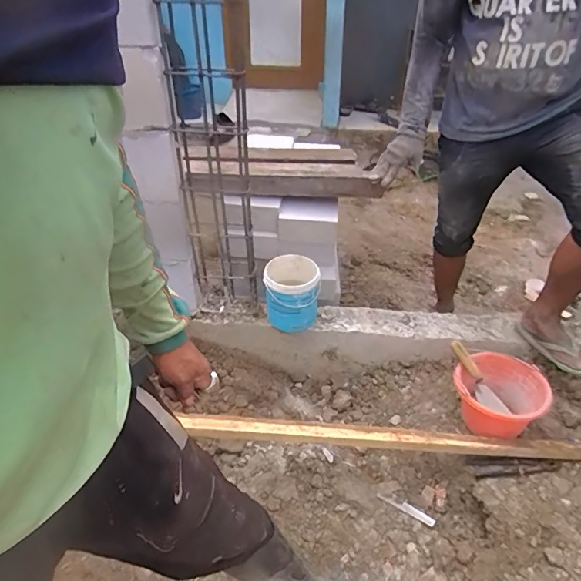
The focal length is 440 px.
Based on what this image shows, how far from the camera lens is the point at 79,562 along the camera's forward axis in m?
1.10

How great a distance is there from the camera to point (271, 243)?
1508 mm

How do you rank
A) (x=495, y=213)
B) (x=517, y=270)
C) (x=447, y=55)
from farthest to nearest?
1. (x=495, y=213)
2. (x=517, y=270)
3. (x=447, y=55)

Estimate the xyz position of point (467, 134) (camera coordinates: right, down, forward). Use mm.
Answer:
(488, -430, 1214)

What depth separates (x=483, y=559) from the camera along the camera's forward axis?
1.04 m

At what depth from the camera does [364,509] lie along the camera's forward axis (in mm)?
1156

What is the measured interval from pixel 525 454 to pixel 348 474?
465 millimetres

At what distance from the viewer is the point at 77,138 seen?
25.4cm

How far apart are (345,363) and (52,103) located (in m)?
1.42

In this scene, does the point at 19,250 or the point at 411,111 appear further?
the point at 411,111

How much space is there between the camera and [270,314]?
4.721 ft

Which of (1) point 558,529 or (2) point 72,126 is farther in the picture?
(1) point 558,529

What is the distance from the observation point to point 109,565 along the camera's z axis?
1.06m

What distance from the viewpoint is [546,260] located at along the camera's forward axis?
233.3cm

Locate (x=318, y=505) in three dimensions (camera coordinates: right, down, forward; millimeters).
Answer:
(74, 567, 1159)

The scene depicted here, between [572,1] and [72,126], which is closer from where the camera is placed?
[72,126]

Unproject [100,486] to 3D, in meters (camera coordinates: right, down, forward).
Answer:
(-0.216, 0.223, 0.502)

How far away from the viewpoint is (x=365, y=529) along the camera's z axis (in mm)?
1129

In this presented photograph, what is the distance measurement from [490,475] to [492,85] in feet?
3.28

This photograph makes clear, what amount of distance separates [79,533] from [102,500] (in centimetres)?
4.2

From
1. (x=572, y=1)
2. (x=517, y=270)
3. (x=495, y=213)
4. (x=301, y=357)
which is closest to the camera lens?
(x=572, y=1)

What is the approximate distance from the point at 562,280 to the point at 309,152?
34.92 inches

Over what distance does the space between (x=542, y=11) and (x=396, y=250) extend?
143.4cm
